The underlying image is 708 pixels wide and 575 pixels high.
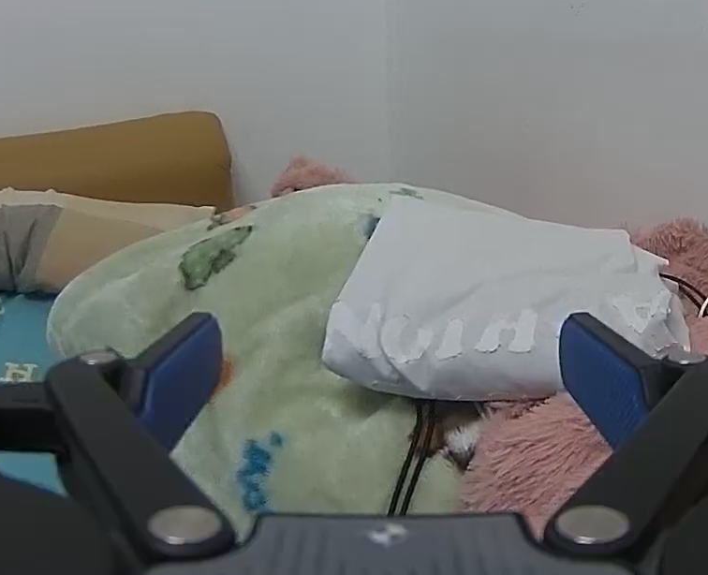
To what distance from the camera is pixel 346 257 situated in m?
0.57

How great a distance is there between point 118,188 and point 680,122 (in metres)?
0.96

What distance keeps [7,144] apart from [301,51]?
24.99 inches

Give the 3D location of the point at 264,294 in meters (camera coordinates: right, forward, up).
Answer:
(-0.071, 0.551, -0.006)

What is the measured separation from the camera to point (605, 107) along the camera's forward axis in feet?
2.63

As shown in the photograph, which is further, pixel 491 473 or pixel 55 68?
pixel 55 68

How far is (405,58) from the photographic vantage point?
1319 mm

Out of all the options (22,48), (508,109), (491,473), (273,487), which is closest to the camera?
(491,473)

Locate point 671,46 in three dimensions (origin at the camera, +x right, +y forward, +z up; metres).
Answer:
(0.352, 0.671, 0.256)

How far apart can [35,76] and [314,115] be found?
59.4 centimetres

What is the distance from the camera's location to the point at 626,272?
0.43 m

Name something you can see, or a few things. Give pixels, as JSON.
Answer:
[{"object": "black cable", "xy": [421, 460]}]

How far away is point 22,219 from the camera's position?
0.94 meters

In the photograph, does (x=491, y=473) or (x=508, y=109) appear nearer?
(x=491, y=473)

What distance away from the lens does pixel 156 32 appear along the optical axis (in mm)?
1274

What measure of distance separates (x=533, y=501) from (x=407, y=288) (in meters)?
0.17

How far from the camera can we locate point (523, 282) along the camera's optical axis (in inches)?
17.75

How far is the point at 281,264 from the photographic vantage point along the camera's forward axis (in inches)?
22.32
